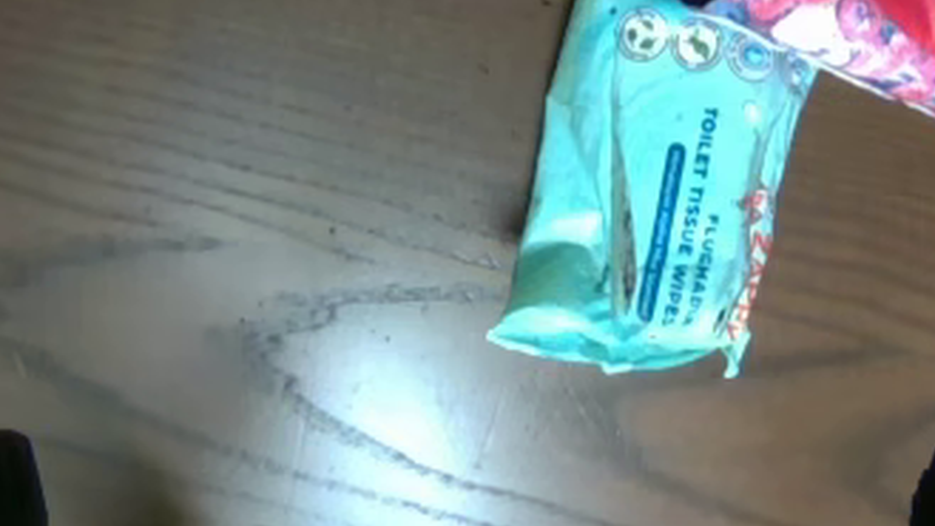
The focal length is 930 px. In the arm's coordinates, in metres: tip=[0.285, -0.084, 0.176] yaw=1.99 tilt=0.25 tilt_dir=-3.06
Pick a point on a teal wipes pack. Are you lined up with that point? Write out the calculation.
Teal wipes pack: pixel (677, 95)
Going straight down, the gripper lands at: (418, 137)
Gap right in the image: about 0.068 m
Gap up in the image: about 0.018 m
Image right, in the arm's axes = (cos(yaw), sin(yaw)) = (cos(1.99), sin(1.99)) = (-0.407, 0.913)
Image up, in the arm's axes = (-sin(yaw), cos(yaw)) = (-0.913, -0.407)
Move = gap right * image right + gap up * image up = 0.068 * (-0.407, 0.913) + 0.018 * (-0.913, -0.407) = (-0.044, 0.055) m
Target = tip + move = (0.285, -0.084) + (-0.044, 0.055) = (0.241, -0.029) m
Length of the move = sqrt((-0.044)^2 + 0.055^2) = 0.070 m
Lined up (within 0.02 m)? 0.070 >= 0.02, so no
